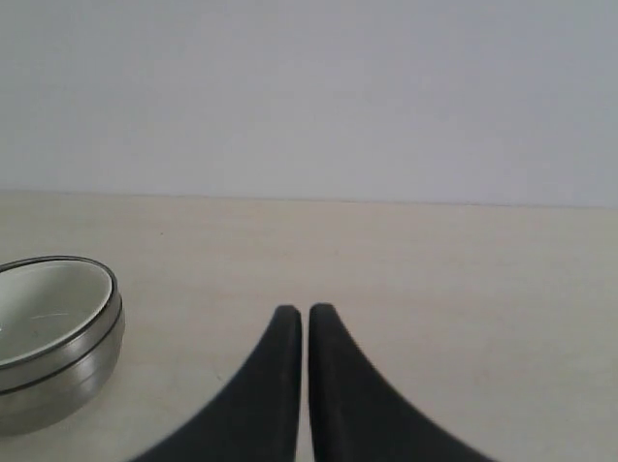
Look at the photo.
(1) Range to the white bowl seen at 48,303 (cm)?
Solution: 40.4 centimeters
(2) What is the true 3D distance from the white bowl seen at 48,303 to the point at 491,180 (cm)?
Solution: 56.3 centimeters
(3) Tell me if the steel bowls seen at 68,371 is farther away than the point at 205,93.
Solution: no
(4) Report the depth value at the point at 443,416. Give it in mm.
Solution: 360 millimeters
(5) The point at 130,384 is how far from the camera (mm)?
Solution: 385 millimeters
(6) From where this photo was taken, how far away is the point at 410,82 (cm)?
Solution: 61.4 centimeters
